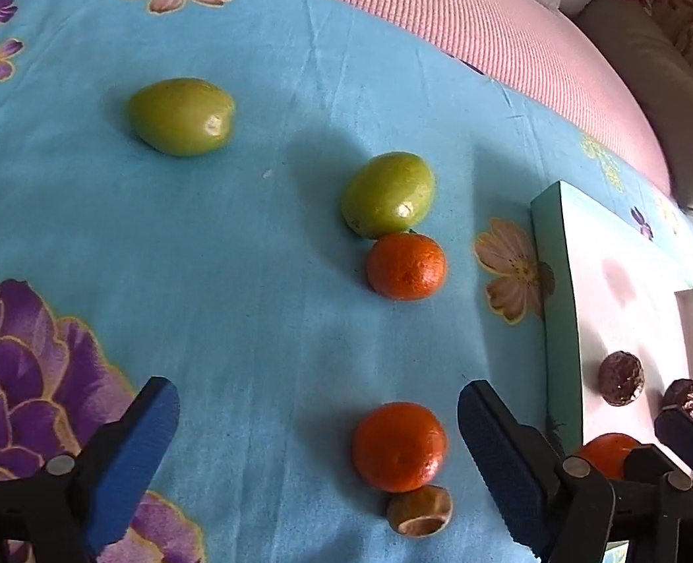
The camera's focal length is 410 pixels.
Looking through the camera, the spot at pixel (196, 233) is about 160 mm away.
The real-world distance between the spot at pixel (196, 233) and the spot at pixel (213, 254) is approximately 12 mm.
Of the spot at pixel (149, 207) and the spot at pixel (361, 69), nearest the camera position is the spot at pixel (149, 207).
From the viewpoint of this photo, the spot at pixel (279, 309) is 162 mm away.
